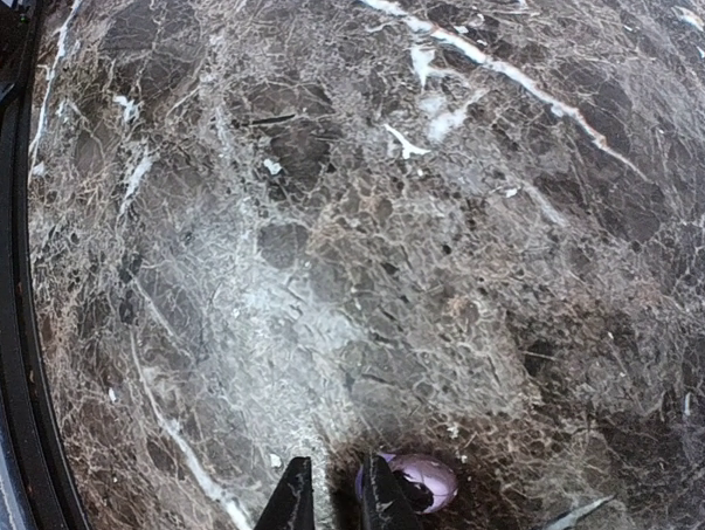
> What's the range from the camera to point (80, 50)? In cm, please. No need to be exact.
roughly 20 cm
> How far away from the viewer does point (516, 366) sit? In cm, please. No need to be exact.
roughly 10 cm
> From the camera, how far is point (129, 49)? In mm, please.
roughly 180 mm
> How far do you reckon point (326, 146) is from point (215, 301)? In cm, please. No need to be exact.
roughly 6 cm
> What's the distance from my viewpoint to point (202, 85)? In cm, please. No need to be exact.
roughly 15 cm
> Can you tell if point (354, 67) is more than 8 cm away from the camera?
yes
